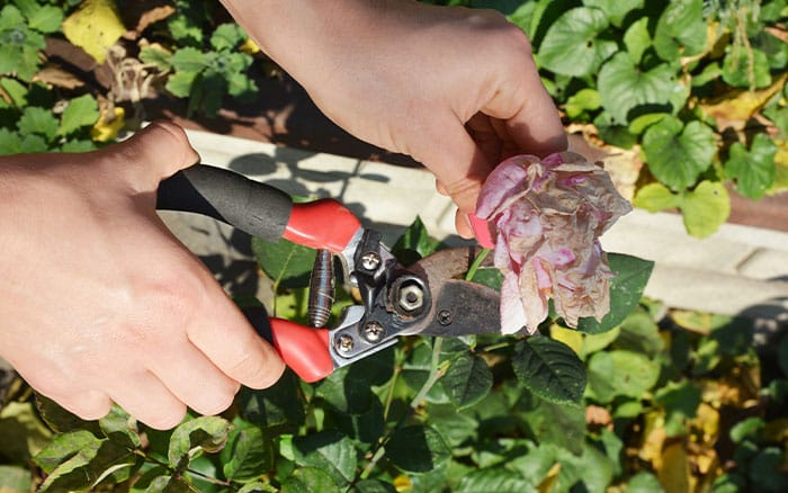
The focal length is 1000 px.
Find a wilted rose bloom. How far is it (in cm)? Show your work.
Position in the image: (551, 238)
Endpoints: (535, 330), (548, 157)
Span in pixels = sqrt((548 - 535)**2 + (330 - 157)**2) = 173 px
Actual span ~ 7.2 cm
Distance from the camera = focal length * actual span / span in pixels = 1000 * 7.2 / 173 = 41.6 cm
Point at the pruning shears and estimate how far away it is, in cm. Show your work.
Position in the image: (359, 262)
Endpoints: (160, 185), (498, 330)
Span in pixels = sqrt((498 - 160)**2 + (330 - 185)**2) = 368 px
Actual span ~ 17.6 cm
Distance from the camera = focal length * actual span / span in pixels = 1000 * 17.6 / 368 = 47.8 cm
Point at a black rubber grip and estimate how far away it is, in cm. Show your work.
Position in the image: (227, 199)
Endpoints: (161, 182), (289, 216)
Span in pixels = sqrt((289 - 161)**2 + (216 - 182)**2) = 132 px
Actual span ~ 6.1 cm
Distance from the camera = focal length * actual span / span in pixels = 1000 * 6.1 / 132 = 46.2 cm
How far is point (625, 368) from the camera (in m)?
0.726
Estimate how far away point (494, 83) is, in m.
0.449
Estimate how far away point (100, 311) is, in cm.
40.3
